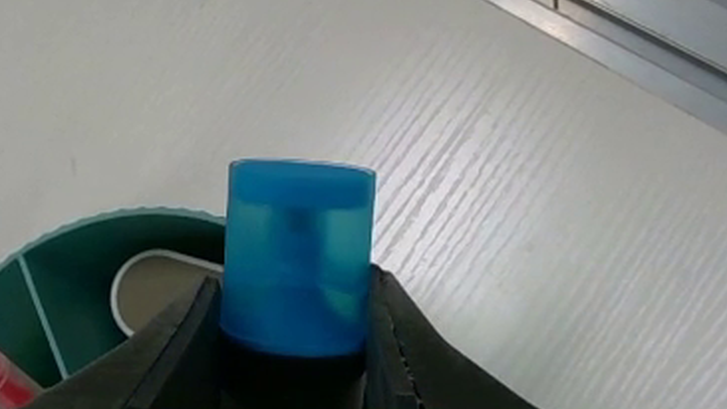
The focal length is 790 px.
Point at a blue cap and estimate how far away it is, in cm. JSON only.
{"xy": [300, 215], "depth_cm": 12.9}
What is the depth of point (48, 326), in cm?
20.7
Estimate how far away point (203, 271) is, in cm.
22.2
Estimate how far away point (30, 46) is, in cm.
34.3
